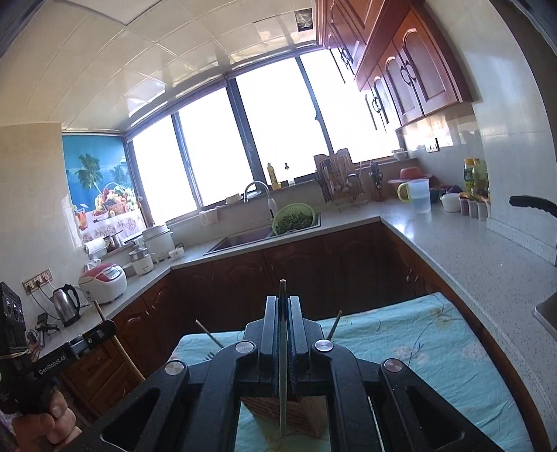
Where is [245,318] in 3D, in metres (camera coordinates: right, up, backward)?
(-0.232, -0.638, -1.474)

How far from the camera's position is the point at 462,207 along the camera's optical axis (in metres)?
0.756

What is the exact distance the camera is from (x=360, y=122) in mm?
1712

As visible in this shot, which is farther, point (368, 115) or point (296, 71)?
point (296, 71)

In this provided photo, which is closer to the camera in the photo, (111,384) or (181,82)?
(111,384)

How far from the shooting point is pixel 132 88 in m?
1.327

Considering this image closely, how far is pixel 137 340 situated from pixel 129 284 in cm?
45.8

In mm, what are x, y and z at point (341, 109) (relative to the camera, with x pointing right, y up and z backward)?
(538, 1013, -1719)

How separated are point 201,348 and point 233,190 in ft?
5.444

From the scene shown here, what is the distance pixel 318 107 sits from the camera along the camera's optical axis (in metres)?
1.748

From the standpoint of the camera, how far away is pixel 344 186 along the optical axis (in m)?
1.511

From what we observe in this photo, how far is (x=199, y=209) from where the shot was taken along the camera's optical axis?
211.6 cm

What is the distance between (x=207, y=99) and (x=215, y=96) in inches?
3.24

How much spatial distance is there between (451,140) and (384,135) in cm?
77.9

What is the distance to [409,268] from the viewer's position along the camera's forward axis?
0.805 meters

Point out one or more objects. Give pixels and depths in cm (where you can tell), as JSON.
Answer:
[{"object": "slim metal utensil", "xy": [283, 377]}, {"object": "wooden holder", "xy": [301, 414], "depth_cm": 22.4}]

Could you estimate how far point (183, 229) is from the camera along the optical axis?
202.2 cm

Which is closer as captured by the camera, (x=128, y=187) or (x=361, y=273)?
(x=361, y=273)
